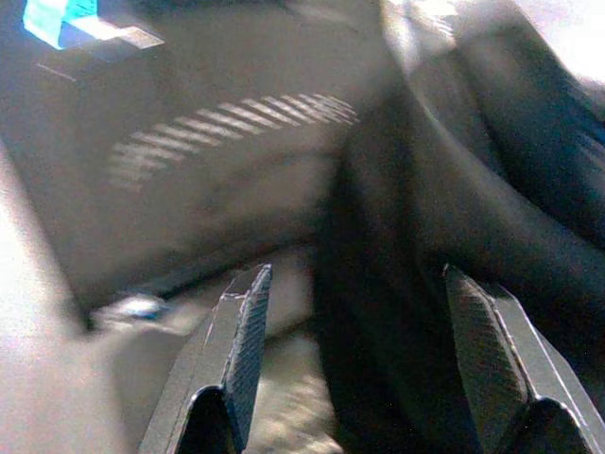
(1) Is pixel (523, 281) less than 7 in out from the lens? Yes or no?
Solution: yes
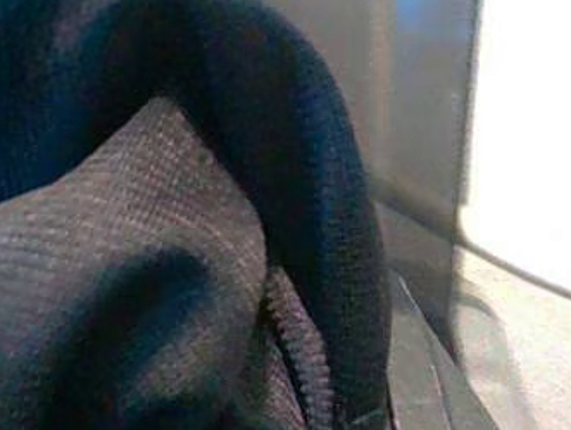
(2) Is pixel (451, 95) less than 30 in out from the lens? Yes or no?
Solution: yes
